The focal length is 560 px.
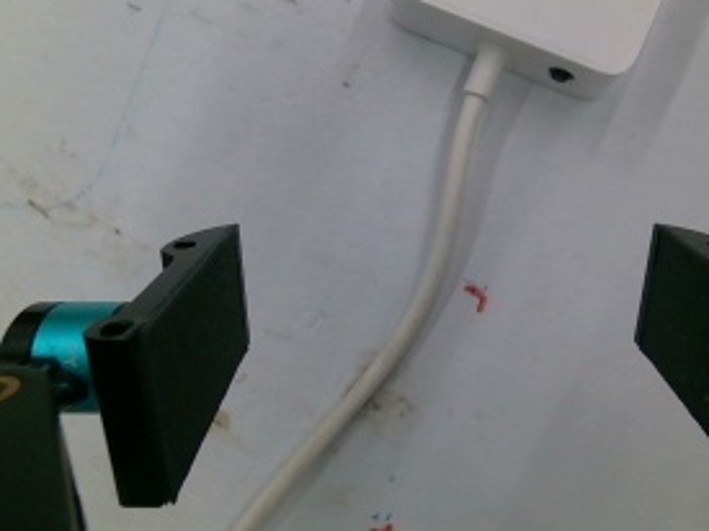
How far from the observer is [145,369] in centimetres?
7.3

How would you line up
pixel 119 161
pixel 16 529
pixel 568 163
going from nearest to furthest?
1. pixel 16 529
2. pixel 568 163
3. pixel 119 161

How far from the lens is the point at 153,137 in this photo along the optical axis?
8.63 inches

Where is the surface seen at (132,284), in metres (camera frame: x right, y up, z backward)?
(-0.085, -0.007, -0.223)

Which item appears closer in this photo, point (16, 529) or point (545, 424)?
point (16, 529)

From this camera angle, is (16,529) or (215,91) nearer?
(16,529)

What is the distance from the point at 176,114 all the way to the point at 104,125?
29mm

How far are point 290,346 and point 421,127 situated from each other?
0.096 meters

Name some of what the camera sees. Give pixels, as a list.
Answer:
- cord [431,292]

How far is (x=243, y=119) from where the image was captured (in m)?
0.214

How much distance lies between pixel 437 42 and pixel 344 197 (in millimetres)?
66

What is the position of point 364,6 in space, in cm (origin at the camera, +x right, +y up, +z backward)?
(0.4, 9.7, -20.7)

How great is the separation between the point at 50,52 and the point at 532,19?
0.181 m

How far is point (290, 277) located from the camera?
215mm

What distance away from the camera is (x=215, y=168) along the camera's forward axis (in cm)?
21.7

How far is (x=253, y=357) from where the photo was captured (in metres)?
0.218

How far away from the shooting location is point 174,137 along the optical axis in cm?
21.8

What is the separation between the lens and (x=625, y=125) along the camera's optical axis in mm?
197
